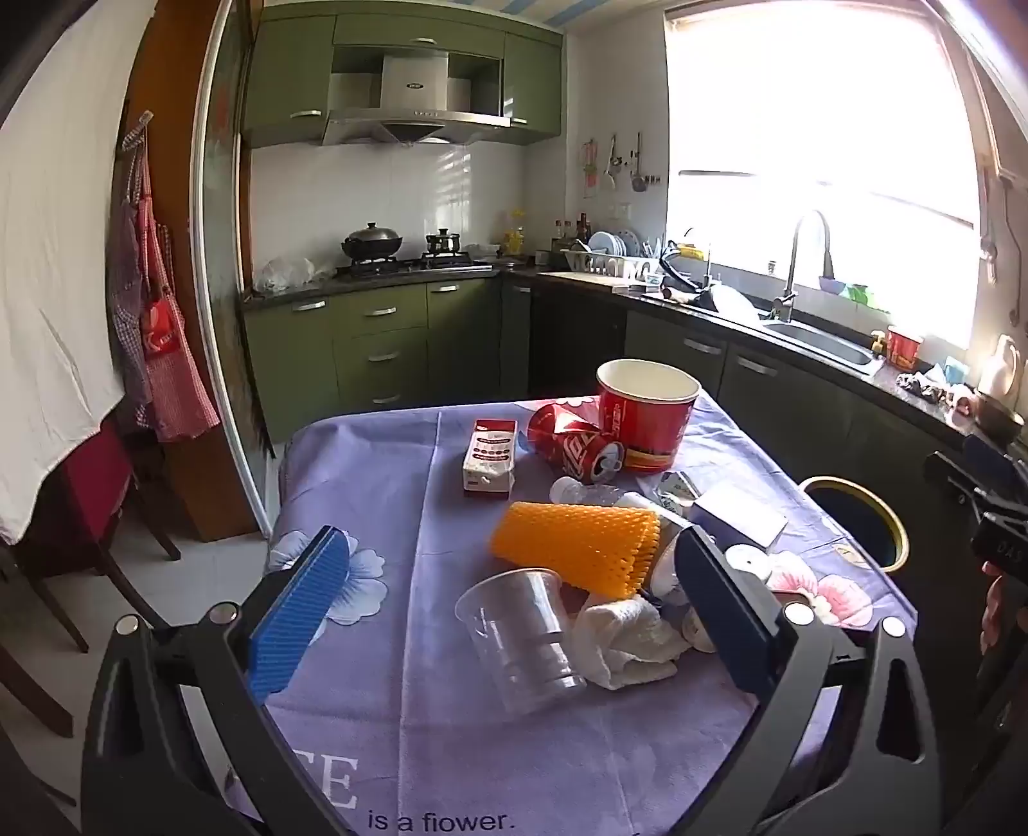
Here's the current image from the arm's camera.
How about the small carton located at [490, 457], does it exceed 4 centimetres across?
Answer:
yes
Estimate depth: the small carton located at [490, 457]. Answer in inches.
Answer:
roughly 17 inches
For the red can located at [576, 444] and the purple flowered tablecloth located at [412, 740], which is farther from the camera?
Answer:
the red can
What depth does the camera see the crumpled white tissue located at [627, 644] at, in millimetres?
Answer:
roughly 238 millimetres
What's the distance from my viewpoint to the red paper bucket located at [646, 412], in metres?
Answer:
roughly 0.42 metres
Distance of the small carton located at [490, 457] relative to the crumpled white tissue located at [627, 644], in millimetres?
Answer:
roughly 253 millimetres
